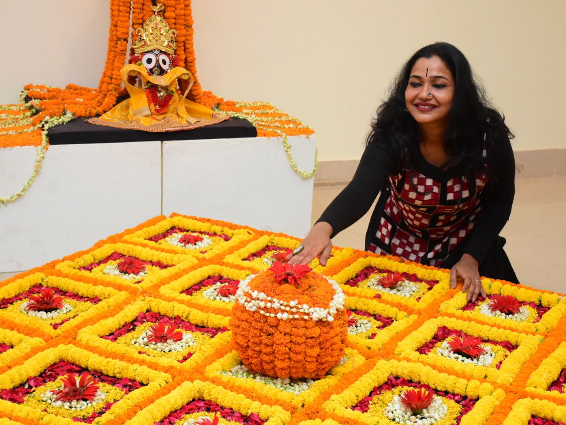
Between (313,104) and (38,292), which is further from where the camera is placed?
(313,104)

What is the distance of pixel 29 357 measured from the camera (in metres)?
1.80

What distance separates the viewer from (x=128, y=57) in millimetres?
4920

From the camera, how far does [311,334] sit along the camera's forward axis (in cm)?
168

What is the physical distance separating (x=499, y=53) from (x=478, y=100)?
432cm

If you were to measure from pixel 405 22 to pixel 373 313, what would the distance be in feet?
13.9

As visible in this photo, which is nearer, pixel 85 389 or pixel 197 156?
pixel 85 389

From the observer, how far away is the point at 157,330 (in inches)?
76.0

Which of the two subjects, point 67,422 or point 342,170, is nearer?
point 67,422

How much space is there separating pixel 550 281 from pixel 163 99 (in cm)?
254

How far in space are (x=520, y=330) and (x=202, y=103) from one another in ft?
9.52

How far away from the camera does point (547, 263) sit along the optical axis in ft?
14.2

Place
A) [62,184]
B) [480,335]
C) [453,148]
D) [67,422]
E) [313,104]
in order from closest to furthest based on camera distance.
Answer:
[67,422], [480,335], [453,148], [62,184], [313,104]

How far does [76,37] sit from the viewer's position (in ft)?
15.6

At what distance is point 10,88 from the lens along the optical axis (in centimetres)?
469

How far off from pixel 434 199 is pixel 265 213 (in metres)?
2.06

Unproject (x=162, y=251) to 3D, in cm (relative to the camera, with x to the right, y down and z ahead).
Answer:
(-44, 14, 251)

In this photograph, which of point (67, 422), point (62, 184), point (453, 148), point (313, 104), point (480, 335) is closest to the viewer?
point (67, 422)

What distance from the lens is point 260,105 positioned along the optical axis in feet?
16.4

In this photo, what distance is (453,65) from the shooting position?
7.50 feet

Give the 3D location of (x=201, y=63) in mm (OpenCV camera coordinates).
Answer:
(-613, -1121, 5207)

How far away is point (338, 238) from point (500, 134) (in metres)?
2.30

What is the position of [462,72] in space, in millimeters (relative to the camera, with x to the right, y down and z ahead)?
(593, -460, 2278)
